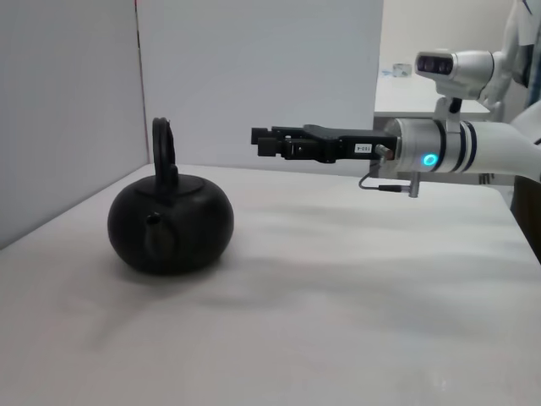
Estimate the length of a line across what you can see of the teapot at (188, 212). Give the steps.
Actual span ≈ 12.1 cm
Edges: (130, 184), (232, 234)
Apparent span = √((232 − 130)² + (234 − 184)²) = 114 px
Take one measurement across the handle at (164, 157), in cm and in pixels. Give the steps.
Actual span ≈ 7.7 cm
Edges: (162, 117), (167, 190)
Apparent span = √((167 − 162)² + (190 − 117)²) = 73 px
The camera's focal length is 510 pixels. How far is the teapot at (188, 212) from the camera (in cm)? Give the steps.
Distance from the camera = focal length × actual span / apparent span = 510 × 12.1 / 114 = 54.1 cm
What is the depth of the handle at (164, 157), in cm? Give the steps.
Distance from the camera = focal length × actual span / apparent span = 510 × 7.7 / 73 = 53.8 cm
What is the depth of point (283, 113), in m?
0.87
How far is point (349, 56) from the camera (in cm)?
81.6
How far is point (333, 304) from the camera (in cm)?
49.5
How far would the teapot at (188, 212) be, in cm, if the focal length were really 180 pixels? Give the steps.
Distance from the camera = focal length × actual span / apparent span = 180 × 12.1 / 114 = 19.1 cm
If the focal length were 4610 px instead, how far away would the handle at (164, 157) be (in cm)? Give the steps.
Distance from the camera = focal length × actual span / apparent span = 4610 × 7.7 / 73 = 486.3 cm
